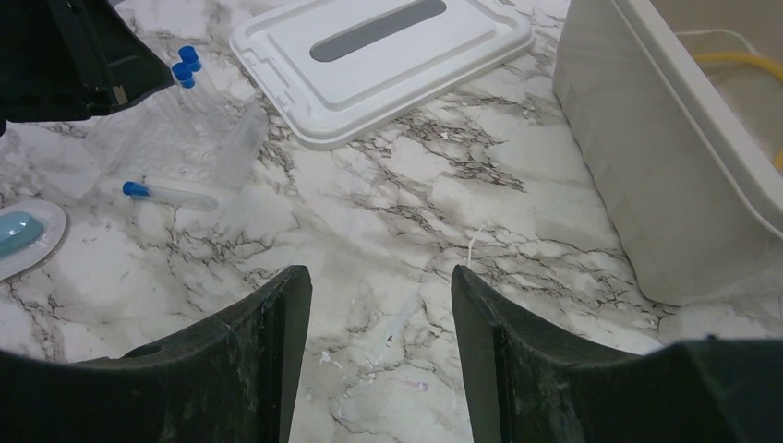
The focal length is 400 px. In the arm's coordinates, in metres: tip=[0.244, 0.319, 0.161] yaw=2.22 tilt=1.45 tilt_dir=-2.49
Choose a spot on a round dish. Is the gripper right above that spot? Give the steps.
Round dish: at (53, 233)
Where the gripper would land: (394, 370)
Gap right in the image ~ -0.283 m
Gap up in the image ~ 0.108 m
Image right, in the arm's axes = (cos(yaw), sin(yaw)) = (cos(2.22), sin(2.22)) = (-0.605, 0.797)
Image up, in the arm's axes = (-sin(yaw), cos(yaw)) = (-0.797, -0.605)
Move = gap right * image right + gap up * image up = -0.283 * (-0.605, 0.797) + 0.108 * (-0.797, -0.605) = (0.085, -0.291) m
Goal = tip + move = (0.244, 0.319) + (0.085, -0.291) = (0.329, 0.028) m
Length of the move = sqrt(0.085**2 + (-0.291)**2) = 0.303 m
Lined up (within 0.02 m)? 0.303 >= 0.02, so no
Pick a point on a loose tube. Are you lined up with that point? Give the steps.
Loose tube: at (171, 195)
Where the gripper would land: (394, 370)
Gap right in the image ~ -0.193 m
Gap up in the image ~ 0.146 m
Image right, in the arm's axes = (cos(yaw), sin(yaw)) = (cos(2.22), sin(2.22)) = (-0.605, 0.797)
Image up, in the arm's axes = (-sin(yaw), cos(yaw)) = (-0.797, -0.605)
Move = gap right * image right + gap up * image up = -0.193 * (-0.605, 0.797) + 0.146 * (-0.797, -0.605) = (0.000, -0.242) m
Goal = tip + move = (0.244, 0.319) + (0.000, -0.242) = (0.244, 0.077) m
Length of the move = sqrt(0.000**2 + (-0.242)**2) = 0.242 m
Lined up (within 0.02 m)? 0.242 >= 0.02, so no
